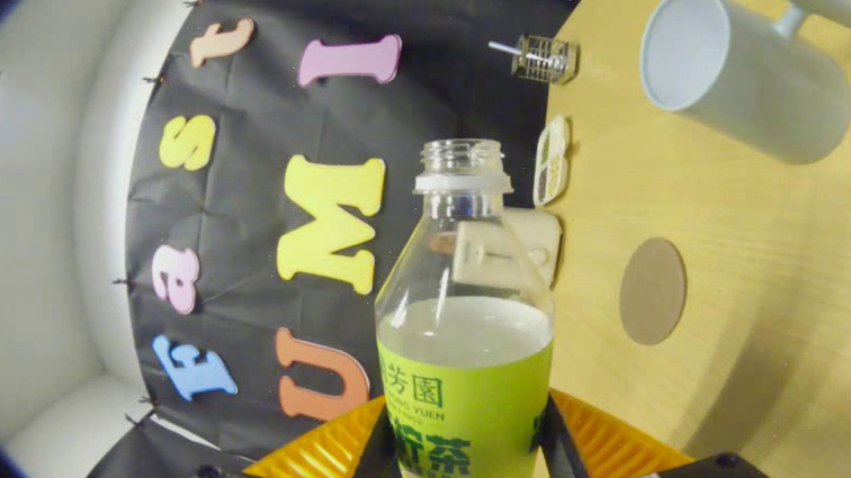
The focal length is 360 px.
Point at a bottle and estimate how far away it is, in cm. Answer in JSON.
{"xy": [465, 341], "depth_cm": 10.3}
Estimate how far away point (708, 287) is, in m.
0.23
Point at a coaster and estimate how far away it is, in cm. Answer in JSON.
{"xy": [654, 291], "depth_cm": 30.3}
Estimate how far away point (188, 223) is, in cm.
84.4
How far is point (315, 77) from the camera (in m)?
0.78
